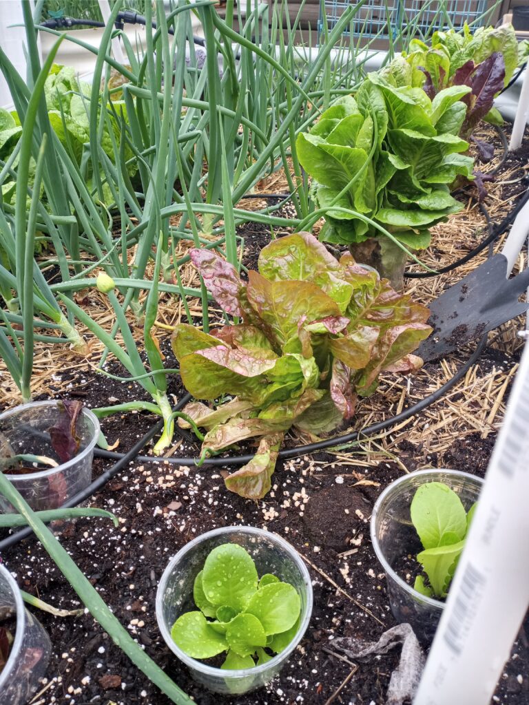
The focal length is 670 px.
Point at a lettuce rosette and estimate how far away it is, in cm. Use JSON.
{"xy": [291, 349], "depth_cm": 51.2}
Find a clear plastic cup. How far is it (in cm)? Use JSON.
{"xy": [408, 542], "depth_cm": 49.1}
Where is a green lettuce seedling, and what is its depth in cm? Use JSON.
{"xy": [237, 611], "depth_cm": 44.3}
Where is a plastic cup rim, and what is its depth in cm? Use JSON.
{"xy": [239, 670], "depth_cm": 38.5}
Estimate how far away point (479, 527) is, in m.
0.237
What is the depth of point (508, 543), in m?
0.235
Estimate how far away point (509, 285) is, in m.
0.617
